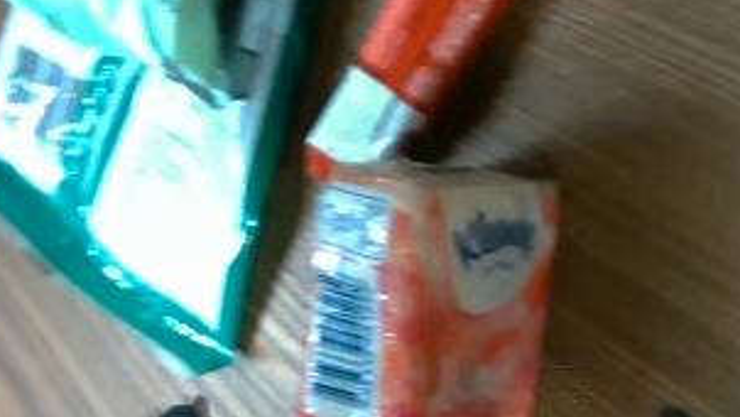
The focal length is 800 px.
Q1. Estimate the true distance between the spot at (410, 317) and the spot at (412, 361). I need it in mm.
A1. Just about 8 millimeters.

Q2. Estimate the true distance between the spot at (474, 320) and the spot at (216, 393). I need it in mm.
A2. Just about 128 millimeters.

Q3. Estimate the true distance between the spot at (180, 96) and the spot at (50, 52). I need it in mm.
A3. Just about 58 millimeters.

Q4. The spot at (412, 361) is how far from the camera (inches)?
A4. That's 5.5 inches.

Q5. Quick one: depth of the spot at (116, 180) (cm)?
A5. About 25.4 centimeters.

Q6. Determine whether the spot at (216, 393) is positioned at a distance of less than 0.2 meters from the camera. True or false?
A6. false

